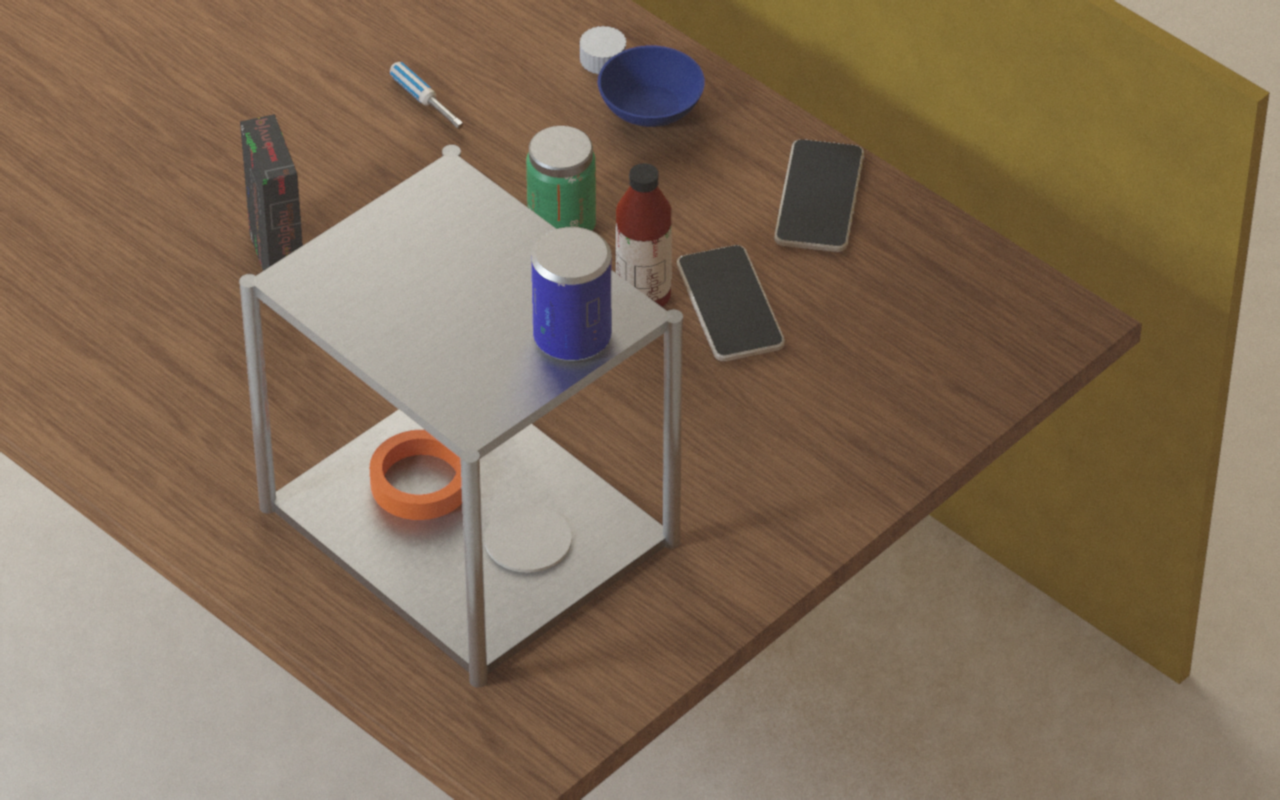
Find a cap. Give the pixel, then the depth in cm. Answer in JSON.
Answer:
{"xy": [600, 47], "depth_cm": 500.9}

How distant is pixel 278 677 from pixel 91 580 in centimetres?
27.6

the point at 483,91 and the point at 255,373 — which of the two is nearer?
the point at 255,373

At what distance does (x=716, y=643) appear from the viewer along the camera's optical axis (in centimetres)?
445.3

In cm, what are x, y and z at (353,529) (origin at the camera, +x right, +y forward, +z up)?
(-28.4, 453.7, -12.9)

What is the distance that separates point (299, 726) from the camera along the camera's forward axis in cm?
529.0

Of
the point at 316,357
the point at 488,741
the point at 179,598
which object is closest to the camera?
the point at 488,741

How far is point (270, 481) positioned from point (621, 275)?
17.89 inches

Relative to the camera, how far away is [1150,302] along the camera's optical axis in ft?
16.320

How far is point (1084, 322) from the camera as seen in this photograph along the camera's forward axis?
475.5 cm

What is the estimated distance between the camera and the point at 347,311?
4.315 metres

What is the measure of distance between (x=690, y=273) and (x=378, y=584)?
1.759ft

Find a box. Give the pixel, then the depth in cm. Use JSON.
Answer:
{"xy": [270, 191], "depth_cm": 467.7}

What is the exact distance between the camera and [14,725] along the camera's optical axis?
5.291m

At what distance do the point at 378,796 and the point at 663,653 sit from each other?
86.4 cm

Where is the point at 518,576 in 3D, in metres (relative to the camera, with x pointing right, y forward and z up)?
(-0.119, 4.494, -0.174)

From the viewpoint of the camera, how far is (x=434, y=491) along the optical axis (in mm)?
4572

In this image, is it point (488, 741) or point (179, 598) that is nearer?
point (488, 741)

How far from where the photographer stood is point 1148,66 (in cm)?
475.7
